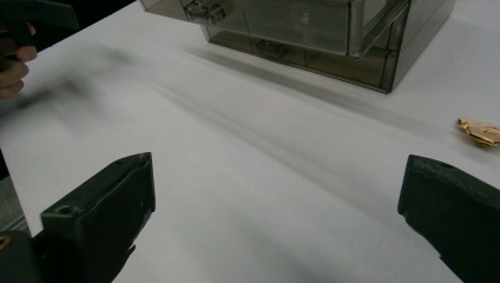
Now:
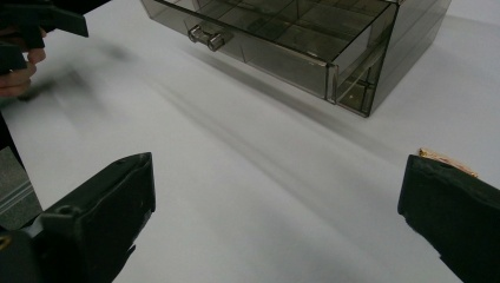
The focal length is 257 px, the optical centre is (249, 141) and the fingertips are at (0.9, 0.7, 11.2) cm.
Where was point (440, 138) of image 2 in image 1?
[479, 107]
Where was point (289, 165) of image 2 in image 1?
[305, 150]
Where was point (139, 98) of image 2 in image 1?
[139, 98]
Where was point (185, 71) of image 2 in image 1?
[186, 69]
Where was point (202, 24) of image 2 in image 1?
[199, 0]
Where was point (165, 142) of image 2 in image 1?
[166, 140]
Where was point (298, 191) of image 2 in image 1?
[318, 177]
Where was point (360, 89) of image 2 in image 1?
[378, 64]
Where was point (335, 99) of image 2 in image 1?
[359, 53]
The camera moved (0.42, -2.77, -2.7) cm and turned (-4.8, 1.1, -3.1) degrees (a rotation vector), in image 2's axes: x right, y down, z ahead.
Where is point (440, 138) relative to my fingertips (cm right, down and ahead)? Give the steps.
Same point in image 1: (479, 107)
Lens distortion: small
Corrected for the turn = (479, 107) rotated by (4.8, -1.1, 3.1) degrees = (475, 98)
Disparity in y = 98 - 138 = -40 px
Pixels from centre = 98 - 141 = -43 px
Depth = (focal length * move down - pixels from centre * move ahead) / disparity = (257 * (-2.77) - (-43) * (-2.7)) / (-40) = (-711.89 - 116.1) / (-40) = -827.99 / (-40) = 20.7 cm
Right of the camera = (x - centre x) * depth / focal length = (440 - 249) * 20.7 / 257 = 15.4 cm
Down from the camera = (y - centre y) * depth / focal length = (138 - 141) * 20.7 / 257 = -0.2 cm
From the fingertips = (right, down, depth) - fingertips = (15.4, -0.2, 20.7) - (0.9, 0.7, 11.2) = (14.5, -0.9, 9.5) cm
Would the fingertips close on that exact spot? no
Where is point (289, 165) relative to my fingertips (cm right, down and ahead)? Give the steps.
Same point in image 1: (305, 150)
Lens distortion: small
Corrected for the turn = (305, 150) rotated by (4.8, -1.1, 3.1) degrees = (300, 131)
Disparity in y = 131 - 165 = -34 px
Pixels from centre = 131 - 141 = -10 px
Depth = (focal length * move down - pixels from centre * move ahead) / disparity = (257 * (-2.77) - (-10) * (-2.7)) / (-34) = (-711.89 - 27) / (-34) = -738.89 / (-34) = 21.7 cm
Right of the camera = (x - centre x) * depth / focal length = (289 - 249) * 21.7 / 257 = 3.4 cm
Down from the camera = (y - centre y) * depth / focal length = (165 - 141) * 21.7 / 257 = 2.0 cm
From the fingertips = (right, down, depth) - fingertips = (3.4, 2.0, 21.7) - (0.9, 0.7, 11.2) = (2.5, 1.3, 10.5) cm
Would the fingertips close on that exact spot? no
